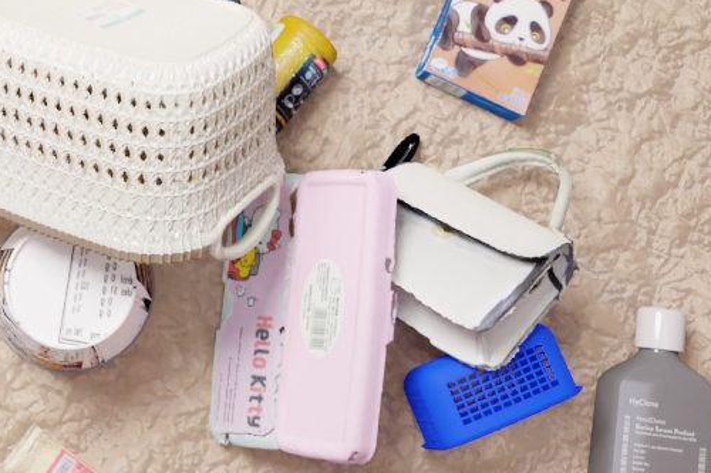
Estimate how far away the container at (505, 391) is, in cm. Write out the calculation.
Endpoints: (413, 416), (564, 358)
True span: about 11.8 cm
Span in pixels = sqrt((564 - 413)^2 + (416 - 358)^2) = 162 px
Focal length: about 1300 px
Distance from the camera = focal length * true span / span in pixels = 1300 * 11.8 / 162 = 94.7 cm
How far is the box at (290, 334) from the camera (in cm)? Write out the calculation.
Endpoints: (329, 170), (292, 455)
True span: about 20.3 cm
Span in pixels = sqrt((329 - 292)^2 + (455 - 170)^2) = 287 px
Distance from the camera = focal length * true span / span in pixels = 1300 * 20.3 / 287 = 92.0 cm
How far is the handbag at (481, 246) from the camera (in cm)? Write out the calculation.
Endpoints: (489, 155), (489, 370)
True span: about 15.5 cm
Span in pixels = 370 - 155 = 215 px
Distance from the camera = focal length * true span / span in pixels = 1300 * 15.5 / 215 = 93.7 cm
